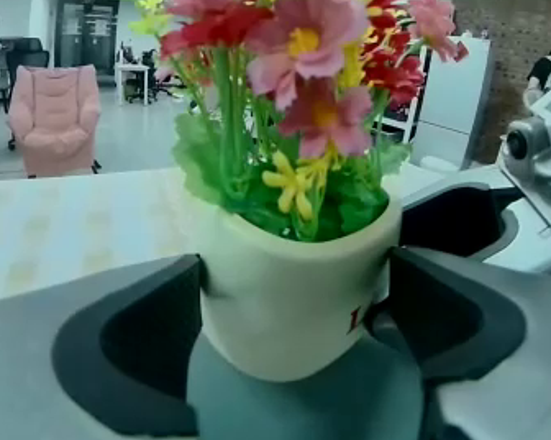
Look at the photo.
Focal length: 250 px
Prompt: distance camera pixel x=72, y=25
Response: about 3.45 m

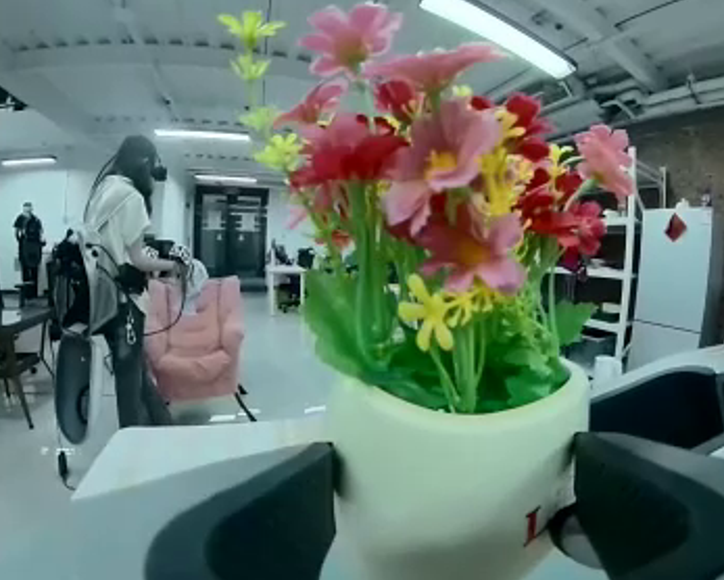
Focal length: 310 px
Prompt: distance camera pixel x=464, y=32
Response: about 1.96 m

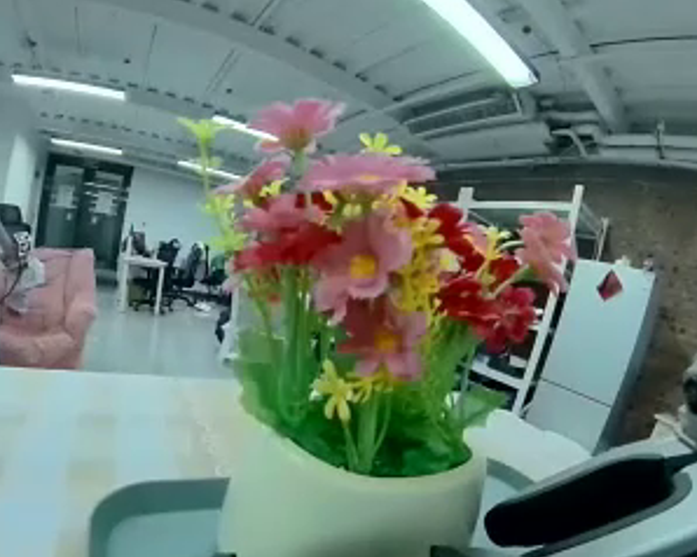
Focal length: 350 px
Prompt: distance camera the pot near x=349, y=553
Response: about 0.09 m

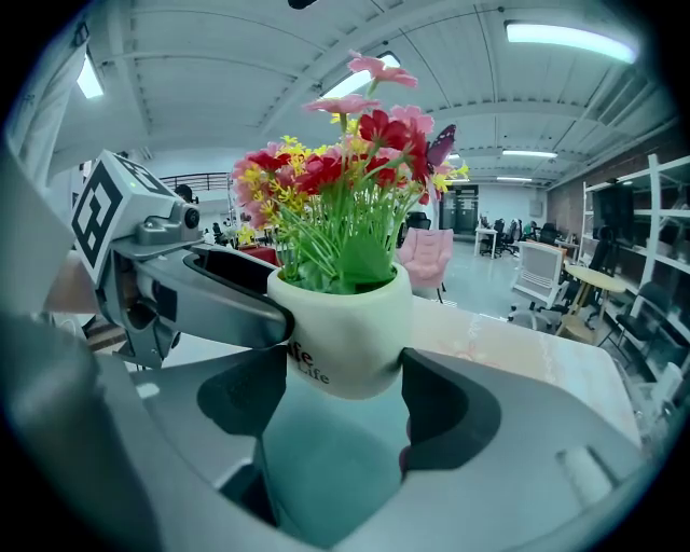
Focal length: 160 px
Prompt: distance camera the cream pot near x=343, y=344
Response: about 0.08 m

